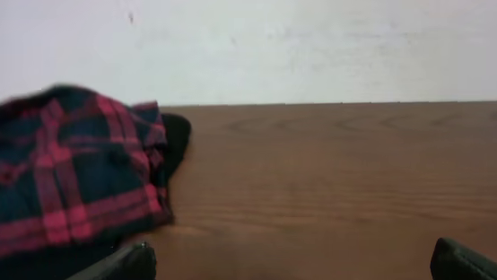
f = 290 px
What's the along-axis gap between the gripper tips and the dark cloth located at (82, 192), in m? 0.140
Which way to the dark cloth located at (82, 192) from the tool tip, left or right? left
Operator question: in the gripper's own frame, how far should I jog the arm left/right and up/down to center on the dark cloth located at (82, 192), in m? 0.179 to the left, 0.072 down
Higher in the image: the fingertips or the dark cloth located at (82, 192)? the dark cloth located at (82, 192)
